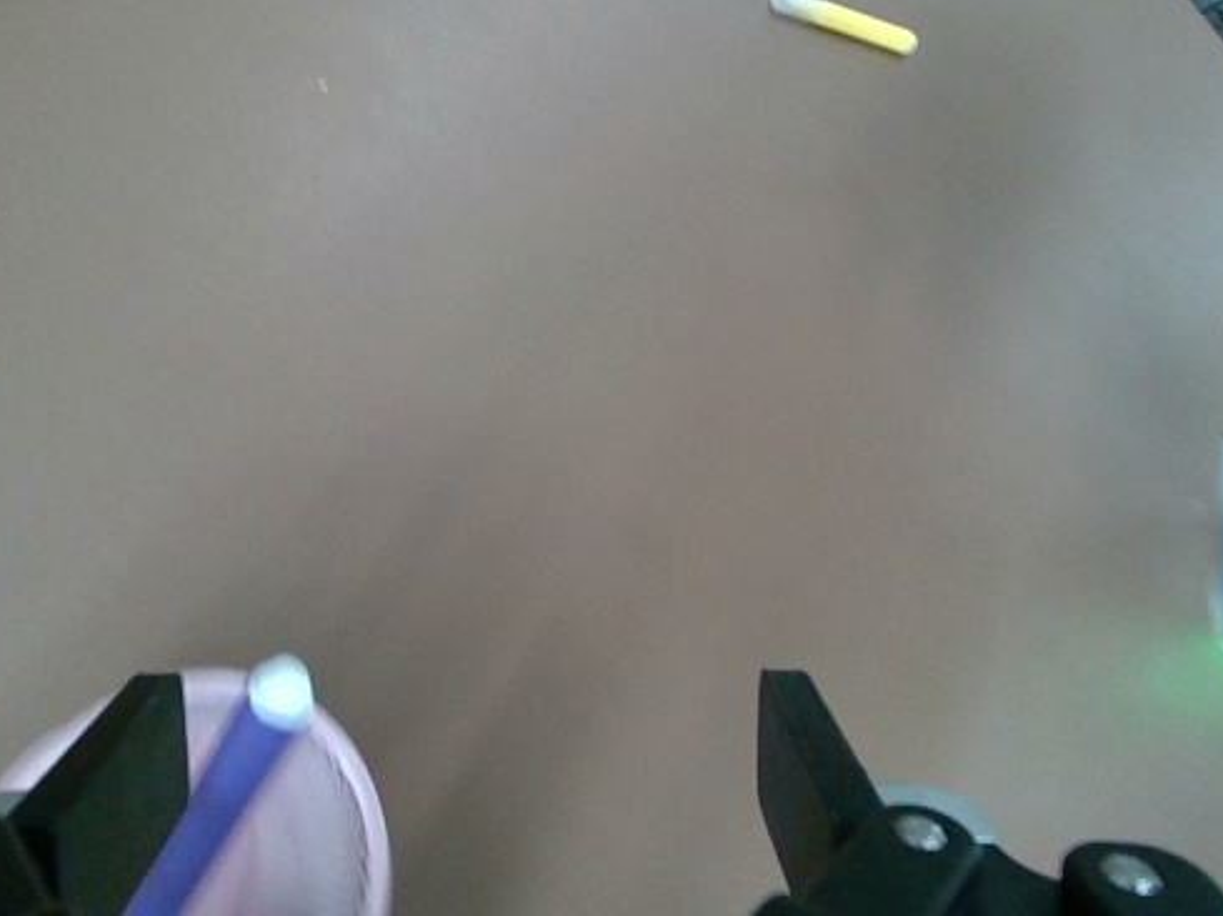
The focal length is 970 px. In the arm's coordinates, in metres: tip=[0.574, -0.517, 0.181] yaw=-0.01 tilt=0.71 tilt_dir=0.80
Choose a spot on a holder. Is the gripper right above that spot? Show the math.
Holder: at (341, 827)
Going straight down, the gripper lands at: (213, 718)
Error right in the image ≈ 0.023 m
Error up in the image ≈ -0.029 m
Image right, in the arm's axes = (cos(yaw), sin(yaw)) = (cos(-0.01), sin(-0.01)) = (1.000, -0.010)
Image up, in the arm's axes = (-sin(yaw), cos(yaw)) = (0.010, 1.000)
Move = error right × image right + error up × image up = 0.023 × (1.000, -0.010) + (-0.029) × (0.010, 1.000) = (0.023, -0.029) m
Target = tip + move = (0.574, -0.517) + (0.023, -0.029) = (0.597, -0.546) m
Distance to move = √(0.023² + (-0.029)²) = 0.037 m
Lined up (within 0.02 m)? 0.037 ≥ 0.02, so no
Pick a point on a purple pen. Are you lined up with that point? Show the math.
Purple pen: at (231, 794)
Going straight down, the gripper lands at: (213, 718)
Error right in the image ≈ -0.023 m
Error up in the image ≈ -0.017 m
Image right, in the arm's axes = (cos(yaw), sin(yaw)) = (cos(-0.01), sin(-0.01)) = (1.000, -0.010)
Image up, in the arm's axes = (-sin(yaw), cos(yaw)) = (0.010, 1.000)
Move = error right × image right + error up × image up = -0.023 × (1.000, -0.010) + (-0.017) × (0.010, 1.000) = (-0.023, -0.017) m
Target = tip + move = (0.574, -0.517) + (-0.023, -0.017) = (0.551, -0.534) m
Distance to move = √((-0.023)² + (-0.017)²) = 0.029 m
Lined up (within 0.02 m)? 0.029 ≥ 0.02, so no
